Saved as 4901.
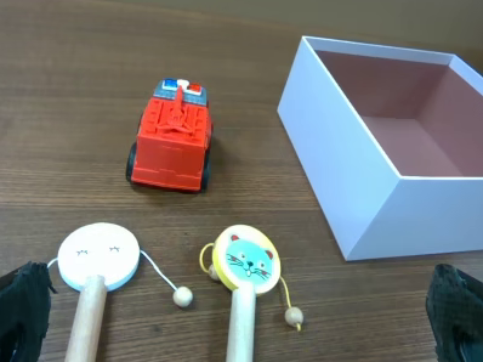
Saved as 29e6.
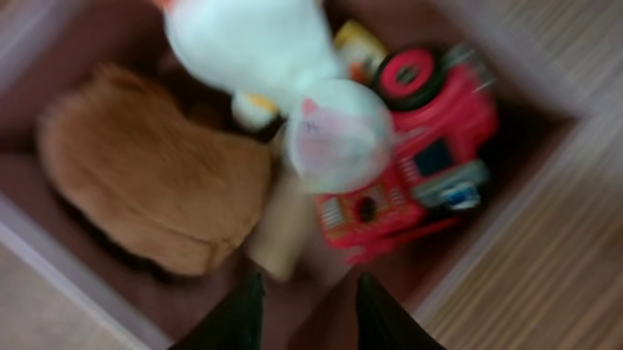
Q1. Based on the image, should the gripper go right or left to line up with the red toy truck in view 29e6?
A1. right

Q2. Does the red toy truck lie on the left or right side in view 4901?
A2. left

